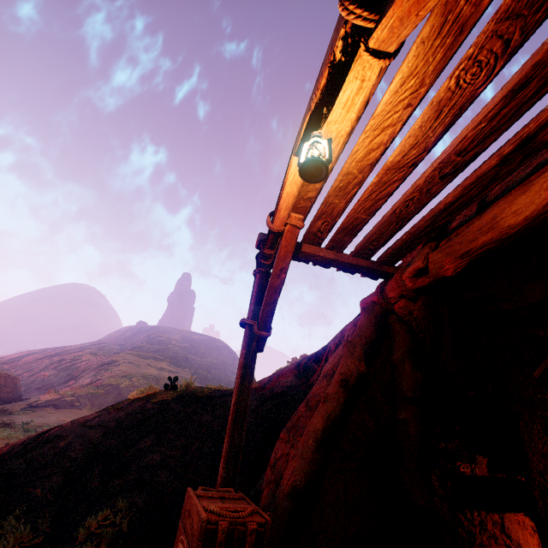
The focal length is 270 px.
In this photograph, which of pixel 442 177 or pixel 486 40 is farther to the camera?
pixel 442 177

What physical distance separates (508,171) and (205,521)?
4.40 meters

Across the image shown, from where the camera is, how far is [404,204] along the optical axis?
3402mm

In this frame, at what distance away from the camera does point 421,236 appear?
3850mm

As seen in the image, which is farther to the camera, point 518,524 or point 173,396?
point 173,396

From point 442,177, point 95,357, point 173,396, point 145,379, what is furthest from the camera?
point 95,357

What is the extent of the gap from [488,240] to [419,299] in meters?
1.40

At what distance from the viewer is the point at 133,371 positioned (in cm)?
4331

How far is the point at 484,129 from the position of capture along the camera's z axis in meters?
2.50

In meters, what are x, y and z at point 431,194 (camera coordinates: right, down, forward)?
(1.86, -0.93, 3.22)

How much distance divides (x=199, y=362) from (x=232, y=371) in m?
10.1

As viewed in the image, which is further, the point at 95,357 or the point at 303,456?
the point at 95,357

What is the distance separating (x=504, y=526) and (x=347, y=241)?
5.03 metres

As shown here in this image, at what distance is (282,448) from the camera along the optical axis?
4.21 meters

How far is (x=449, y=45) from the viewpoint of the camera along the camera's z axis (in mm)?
2033

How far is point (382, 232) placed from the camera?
3.92m

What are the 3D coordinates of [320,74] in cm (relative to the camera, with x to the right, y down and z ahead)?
(35, -149, 205)

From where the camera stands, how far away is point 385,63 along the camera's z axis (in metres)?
1.88

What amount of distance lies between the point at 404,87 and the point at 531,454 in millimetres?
5123

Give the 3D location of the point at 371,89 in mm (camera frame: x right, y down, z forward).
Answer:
(833, -1581, 2348)

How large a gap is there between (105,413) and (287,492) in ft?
15.8

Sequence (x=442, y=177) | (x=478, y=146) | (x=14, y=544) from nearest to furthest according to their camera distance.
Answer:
(x=478, y=146)
(x=442, y=177)
(x=14, y=544)

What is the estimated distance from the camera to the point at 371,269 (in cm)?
457
